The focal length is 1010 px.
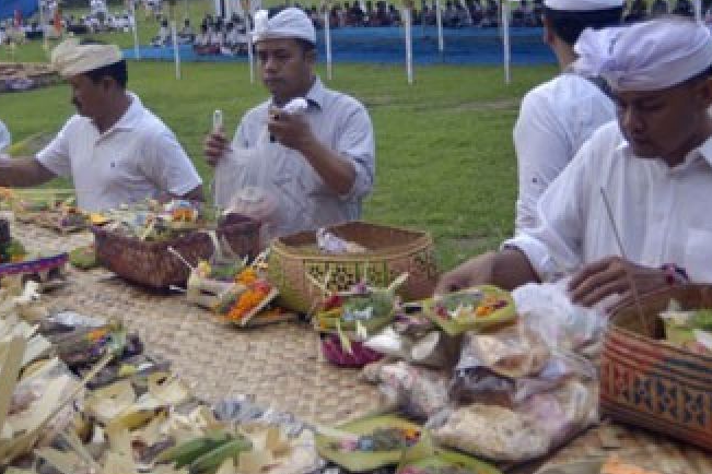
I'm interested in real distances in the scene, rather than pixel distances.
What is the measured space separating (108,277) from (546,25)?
1.83 meters

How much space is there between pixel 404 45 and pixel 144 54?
674cm

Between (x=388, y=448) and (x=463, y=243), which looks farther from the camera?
(x=463, y=243)

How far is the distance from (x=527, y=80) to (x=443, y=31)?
975cm

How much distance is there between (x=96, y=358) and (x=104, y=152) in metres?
2.11

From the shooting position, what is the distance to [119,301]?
332cm

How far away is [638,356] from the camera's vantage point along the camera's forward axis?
192 cm

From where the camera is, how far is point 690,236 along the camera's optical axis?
8.39 ft

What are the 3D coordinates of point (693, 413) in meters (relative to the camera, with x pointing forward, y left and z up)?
(1.86, -0.62, -0.32)

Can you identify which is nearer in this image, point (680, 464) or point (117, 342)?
point (680, 464)

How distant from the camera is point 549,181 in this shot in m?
3.47

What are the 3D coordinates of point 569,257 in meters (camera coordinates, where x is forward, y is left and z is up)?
(2.91, -0.62, -0.06)

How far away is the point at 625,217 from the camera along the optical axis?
272cm

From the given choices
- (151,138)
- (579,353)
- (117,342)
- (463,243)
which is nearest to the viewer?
(579,353)

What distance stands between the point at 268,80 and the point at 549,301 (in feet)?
6.41

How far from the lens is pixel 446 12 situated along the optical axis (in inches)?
1038

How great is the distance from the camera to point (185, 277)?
334 cm

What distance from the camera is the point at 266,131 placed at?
13.6ft

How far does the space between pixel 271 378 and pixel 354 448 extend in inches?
24.2

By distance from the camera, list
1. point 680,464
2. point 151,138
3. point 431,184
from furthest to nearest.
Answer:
1. point 431,184
2. point 151,138
3. point 680,464

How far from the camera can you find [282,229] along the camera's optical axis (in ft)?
13.1

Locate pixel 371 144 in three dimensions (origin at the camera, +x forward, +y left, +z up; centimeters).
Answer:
(396, -6, 36)

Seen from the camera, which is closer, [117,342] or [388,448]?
[388,448]
